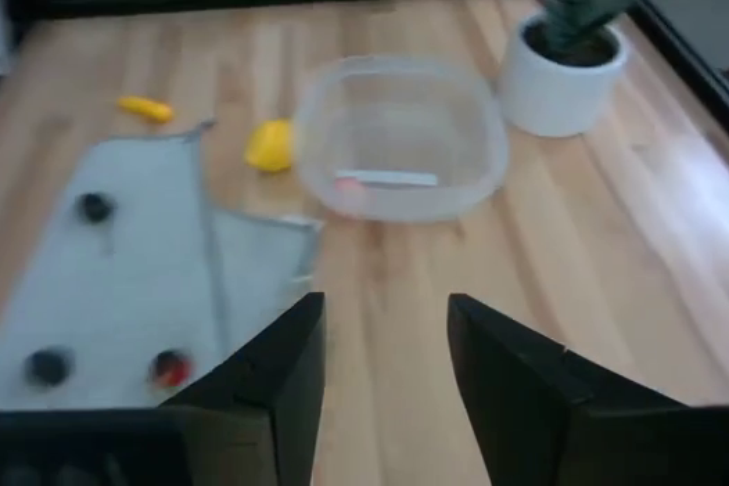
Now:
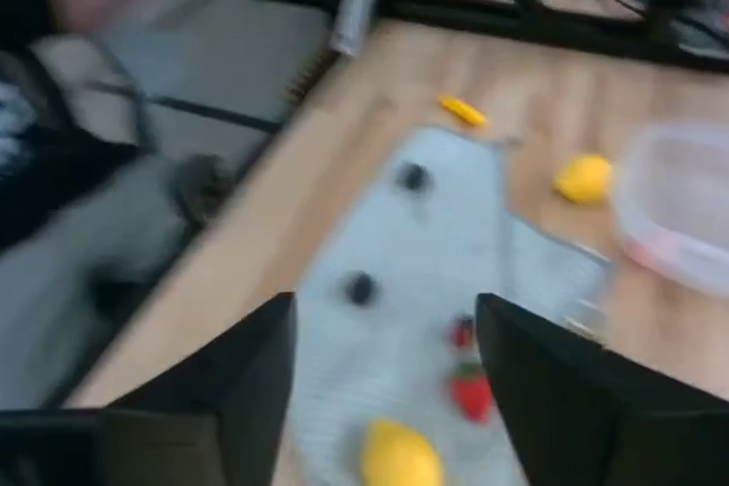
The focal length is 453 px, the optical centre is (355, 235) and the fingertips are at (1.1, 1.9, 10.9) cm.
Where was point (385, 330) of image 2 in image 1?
[84, 403]
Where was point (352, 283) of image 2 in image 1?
[33, 364]
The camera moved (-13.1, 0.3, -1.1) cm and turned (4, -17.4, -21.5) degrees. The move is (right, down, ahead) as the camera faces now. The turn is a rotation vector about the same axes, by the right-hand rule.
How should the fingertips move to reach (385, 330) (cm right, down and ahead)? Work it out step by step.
In image 1: (84, 403)
Lens distortion: small
With the camera's turn undone = (84, 403) rotated by (-4, 17.4, 21.5) degrees = (199, 338)
Parallax in x = 199 − 385 = -186 px
Pixels from centre = 199 − 355 = -156 px
Depth = (focal length × move right − pixels from centre × move ahead) / parallax = (453 × (-13.1) − (-156) × (-1.1)) / (-186) = (-5934.3 − 171.6) / (-186) = -6105.9 / (-186) = 32.8 cm
Right of the camera = (x − centre x) × depth / focal length = (385 − 355) × 32.8 / 453 = 2.2 cm
Down from the camera = (y − centre y) × depth / focal length = (330 − 235) × 32.8 / 453 = 6.9 cm
Offset = (right, down, depth) − fingertips = (2.2, 6.9, 32.8) − (1.1, 1.9, 10.9) = (1.1, 5.0, 21.9) cm
Between the fingers? no
